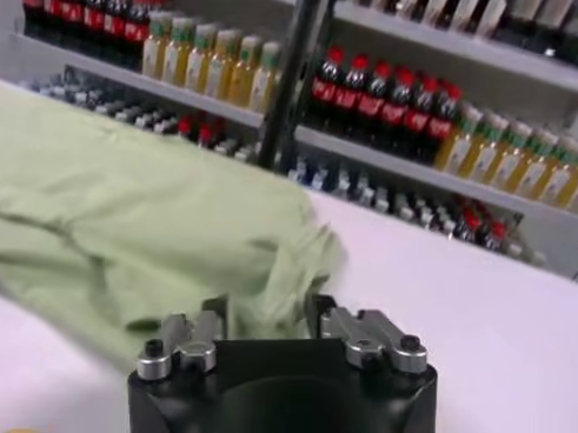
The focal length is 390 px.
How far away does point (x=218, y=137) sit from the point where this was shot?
Point (x=218, y=137) sits 131.6 cm from the camera.
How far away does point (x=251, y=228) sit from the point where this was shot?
Point (x=251, y=228) sits 36.8 cm from the camera.
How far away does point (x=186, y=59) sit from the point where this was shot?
Point (x=186, y=59) sits 118.4 cm from the camera.
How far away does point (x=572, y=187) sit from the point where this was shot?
Point (x=572, y=187) sits 117.0 cm from the camera.
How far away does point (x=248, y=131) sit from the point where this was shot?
Point (x=248, y=131) sits 139.6 cm from the camera.
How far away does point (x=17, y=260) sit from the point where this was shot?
Point (x=17, y=260) sits 24.3 cm from the camera.
